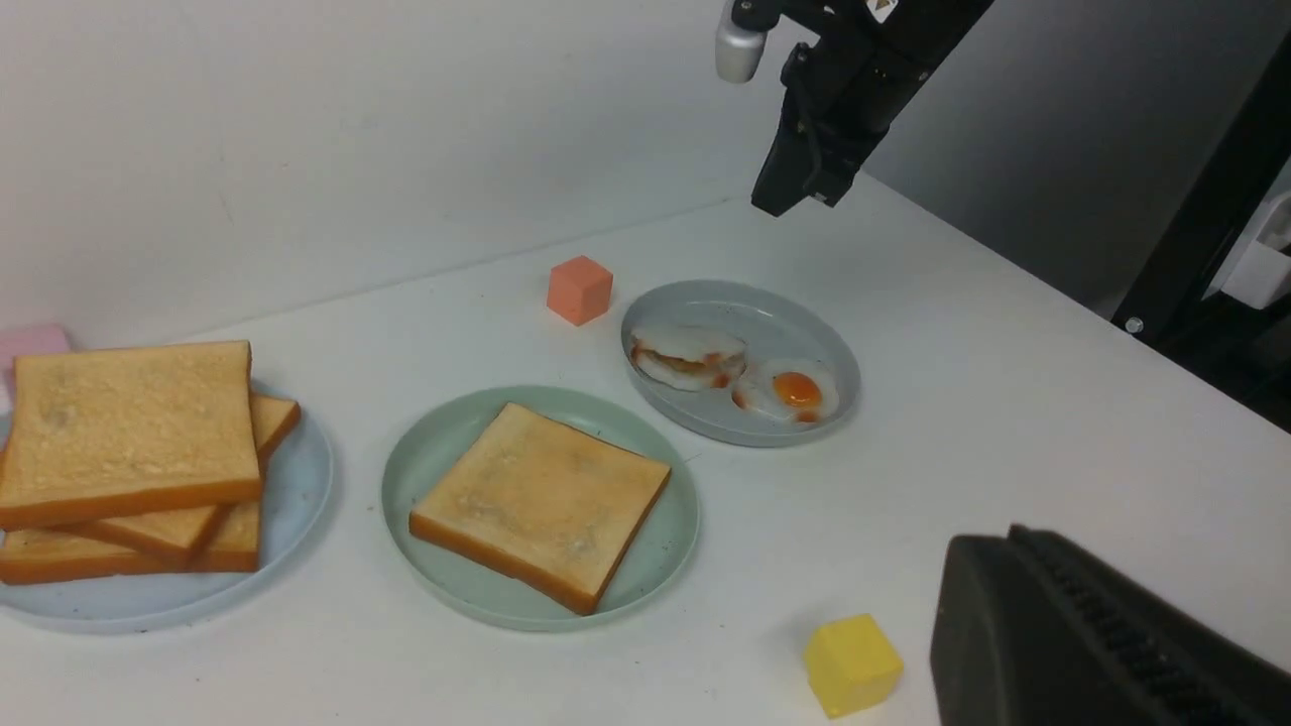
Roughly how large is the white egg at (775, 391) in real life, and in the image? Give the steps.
Physical span ≈ 8.5 cm
Edge pixels: (732, 391), (837, 391)
Apparent span = 837 - 732 = 105 px
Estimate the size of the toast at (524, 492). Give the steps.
Physical span ≈ 11.7 cm
Edge pixels: (457, 460), (630, 542)
Apparent span = √((630 - 457)² + (542 - 460)²) = 191 px
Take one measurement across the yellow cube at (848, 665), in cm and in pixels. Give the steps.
Physical span ≈ 4.9 cm
Edge pixels: (810, 685), (891, 644)
Apparent span = √((891 - 810)² + (685 - 644)²) = 91 px
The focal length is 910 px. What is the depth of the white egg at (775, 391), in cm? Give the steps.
Depth = focal length · physical span / apparent span = 910 · 8.5 / 105 = 73.7 cm
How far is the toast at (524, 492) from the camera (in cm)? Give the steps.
Depth = focal length · physical span / apparent span = 910 · 11.7 / 191 = 55.7 cm
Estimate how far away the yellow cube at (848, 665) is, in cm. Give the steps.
Depth = focal length · physical span / apparent span = 910 · 4.9 / 91 = 49.0 cm
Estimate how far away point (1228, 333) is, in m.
0.924
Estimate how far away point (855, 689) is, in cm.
47.2
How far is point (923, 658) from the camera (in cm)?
54.0
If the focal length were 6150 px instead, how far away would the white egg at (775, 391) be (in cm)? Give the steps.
Depth = focal length · physical span / apparent span = 6150 · 8.5 / 105 = 497.9 cm
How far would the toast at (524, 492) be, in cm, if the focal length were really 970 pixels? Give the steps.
Depth = focal length · physical span / apparent span = 970 · 11.7 / 191 = 59.4 cm
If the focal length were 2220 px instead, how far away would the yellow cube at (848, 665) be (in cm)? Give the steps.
Depth = focal length · physical span / apparent span = 2220 · 4.9 / 91 = 119.5 cm
